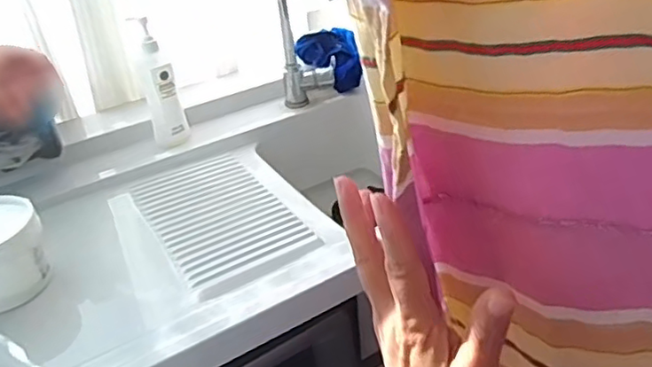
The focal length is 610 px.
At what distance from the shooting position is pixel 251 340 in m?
0.786

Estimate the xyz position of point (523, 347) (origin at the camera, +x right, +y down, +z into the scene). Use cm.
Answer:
(14.6, 12.1, 44.3)

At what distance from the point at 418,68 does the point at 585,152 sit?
0.112 metres

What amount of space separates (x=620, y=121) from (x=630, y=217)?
59 mm

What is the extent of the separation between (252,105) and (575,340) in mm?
879

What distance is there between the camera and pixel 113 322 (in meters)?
1.161

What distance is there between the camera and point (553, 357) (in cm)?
42.3

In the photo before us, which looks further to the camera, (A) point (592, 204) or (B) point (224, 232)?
(B) point (224, 232)

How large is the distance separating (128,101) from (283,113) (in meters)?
0.290

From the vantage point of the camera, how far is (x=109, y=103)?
1.155 m

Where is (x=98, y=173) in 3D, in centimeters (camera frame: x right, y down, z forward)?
(-43.0, -2.1, 119.1)

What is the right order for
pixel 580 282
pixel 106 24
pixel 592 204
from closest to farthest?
pixel 592 204 < pixel 580 282 < pixel 106 24

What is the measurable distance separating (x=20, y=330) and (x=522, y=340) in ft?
2.027

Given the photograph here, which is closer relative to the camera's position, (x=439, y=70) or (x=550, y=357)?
(x=439, y=70)

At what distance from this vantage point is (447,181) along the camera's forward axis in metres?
0.419

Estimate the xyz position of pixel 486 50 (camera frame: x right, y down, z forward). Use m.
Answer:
(0.089, -0.073, 0.327)

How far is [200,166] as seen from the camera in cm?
105.6

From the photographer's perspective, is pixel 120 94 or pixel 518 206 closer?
pixel 518 206

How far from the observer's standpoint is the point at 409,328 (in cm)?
33.8

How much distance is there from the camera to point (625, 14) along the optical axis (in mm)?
283

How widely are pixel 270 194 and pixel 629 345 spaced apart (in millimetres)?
635

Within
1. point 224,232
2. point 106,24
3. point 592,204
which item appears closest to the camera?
point 592,204

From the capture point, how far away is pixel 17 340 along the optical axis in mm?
770
